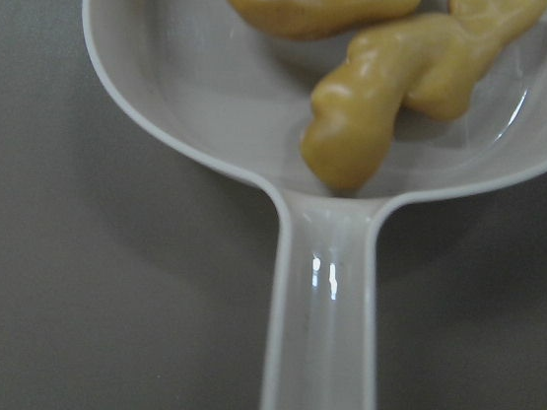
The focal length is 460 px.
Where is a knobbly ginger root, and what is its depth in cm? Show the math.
Location: (422, 62)
Edge pixels: (390, 22), (457, 116)
Apparent size = sqrt((457 - 390)^2 + (116 - 22)^2) = 115 px
Real size: about 5.0 cm
Depth = focal length * real size / apparent size = 460 * 5.0 / 115 = 20.0 cm
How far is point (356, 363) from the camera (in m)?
0.14
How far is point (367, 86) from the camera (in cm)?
18.0
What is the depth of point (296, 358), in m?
0.14
